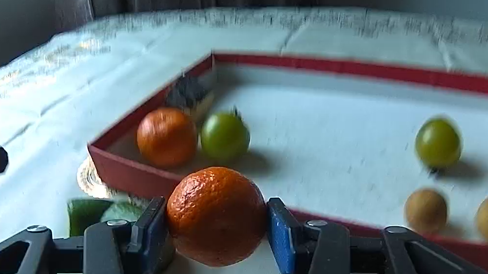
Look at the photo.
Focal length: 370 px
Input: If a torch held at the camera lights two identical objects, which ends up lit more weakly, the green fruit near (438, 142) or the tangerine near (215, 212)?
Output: The green fruit
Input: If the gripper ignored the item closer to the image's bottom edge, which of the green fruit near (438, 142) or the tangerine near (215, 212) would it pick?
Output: The green fruit
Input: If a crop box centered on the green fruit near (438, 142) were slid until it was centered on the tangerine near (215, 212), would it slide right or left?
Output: Left
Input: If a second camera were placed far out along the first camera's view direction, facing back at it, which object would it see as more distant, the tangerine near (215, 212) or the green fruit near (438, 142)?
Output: The tangerine
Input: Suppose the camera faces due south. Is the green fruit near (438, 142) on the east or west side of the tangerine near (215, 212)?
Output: West
